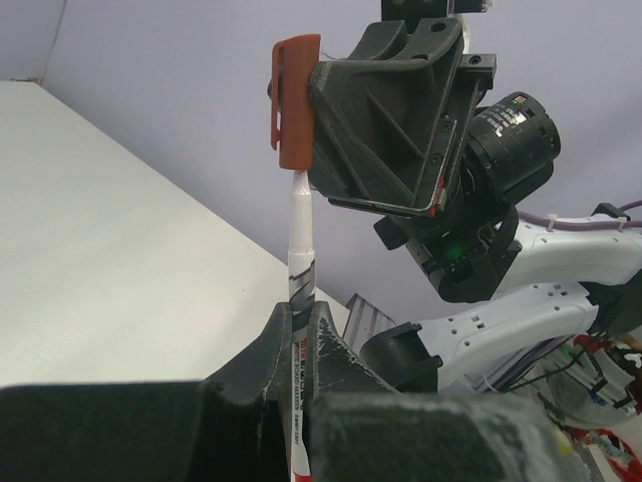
The red cap lies at roughly 12 cm from the camera.
Along its longest axis, the red cap measures 4 cm.
